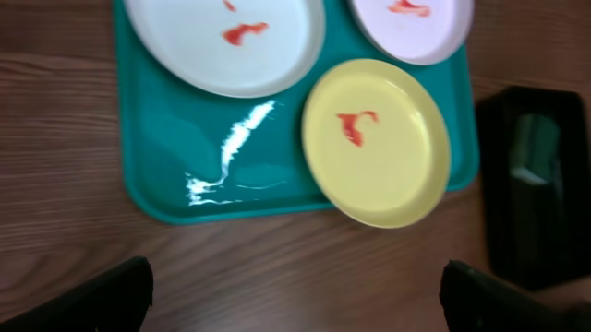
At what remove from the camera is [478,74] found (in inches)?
17.06

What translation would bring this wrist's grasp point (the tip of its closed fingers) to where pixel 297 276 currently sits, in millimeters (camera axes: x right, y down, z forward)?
(1, 78, 211)

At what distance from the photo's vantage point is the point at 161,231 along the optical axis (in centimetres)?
26.2

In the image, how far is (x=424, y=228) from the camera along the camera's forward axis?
37.2 cm

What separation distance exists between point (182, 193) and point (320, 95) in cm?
16.8

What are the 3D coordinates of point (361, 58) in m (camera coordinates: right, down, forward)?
(0.075, -0.128, 0.352)

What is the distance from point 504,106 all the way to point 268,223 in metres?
0.339

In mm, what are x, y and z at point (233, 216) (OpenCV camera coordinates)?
(-59, 46, 277)

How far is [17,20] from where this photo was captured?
23.7 cm

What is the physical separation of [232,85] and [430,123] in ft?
0.776

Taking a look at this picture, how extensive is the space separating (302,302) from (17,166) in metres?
0.273

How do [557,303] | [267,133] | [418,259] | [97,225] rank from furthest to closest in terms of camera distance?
[557,303]
[418,259]
[267,133]
[97,225]

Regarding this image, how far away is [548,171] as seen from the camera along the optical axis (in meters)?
0.464

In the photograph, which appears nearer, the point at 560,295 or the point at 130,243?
the point at 130,243

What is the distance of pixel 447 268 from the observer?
9.3 cm

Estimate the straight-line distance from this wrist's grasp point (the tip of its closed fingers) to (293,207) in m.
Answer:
0.201

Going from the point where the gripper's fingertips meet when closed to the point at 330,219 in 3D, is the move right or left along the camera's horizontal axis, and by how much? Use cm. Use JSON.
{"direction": "right", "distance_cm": 3.6}

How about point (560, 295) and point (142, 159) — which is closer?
point (142, 159)

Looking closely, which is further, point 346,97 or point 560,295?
point 560,295

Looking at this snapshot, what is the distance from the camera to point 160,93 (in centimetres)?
26.9

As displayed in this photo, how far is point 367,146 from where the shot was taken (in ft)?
1.112

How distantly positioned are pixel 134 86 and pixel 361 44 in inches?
9.78

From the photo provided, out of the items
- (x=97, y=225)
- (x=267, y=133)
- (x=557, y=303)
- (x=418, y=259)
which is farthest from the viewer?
(x=557, y=303)

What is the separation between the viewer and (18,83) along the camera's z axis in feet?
0.767

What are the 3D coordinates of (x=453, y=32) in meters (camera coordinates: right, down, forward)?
(0.207, -0.178, 0.394)

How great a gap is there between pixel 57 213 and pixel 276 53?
24.0 centimetres

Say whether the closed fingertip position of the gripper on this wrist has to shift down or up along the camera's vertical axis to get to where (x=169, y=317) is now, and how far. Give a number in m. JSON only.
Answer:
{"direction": "down", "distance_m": 0.098}
